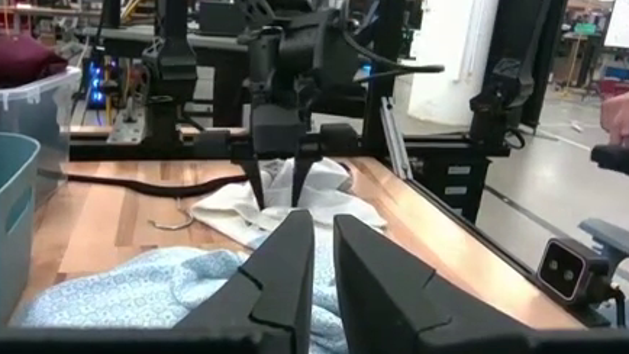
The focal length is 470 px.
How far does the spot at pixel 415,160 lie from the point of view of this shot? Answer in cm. 86.9 cm.
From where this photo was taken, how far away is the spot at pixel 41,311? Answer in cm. 29.0 cm.
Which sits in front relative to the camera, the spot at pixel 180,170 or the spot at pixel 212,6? The spot at pixel 180,170.
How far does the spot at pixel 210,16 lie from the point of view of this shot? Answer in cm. 120.3 cm.
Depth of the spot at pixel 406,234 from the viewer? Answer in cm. 58.4 cm.
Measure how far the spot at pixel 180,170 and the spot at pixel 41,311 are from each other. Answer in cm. 42.0 cm.
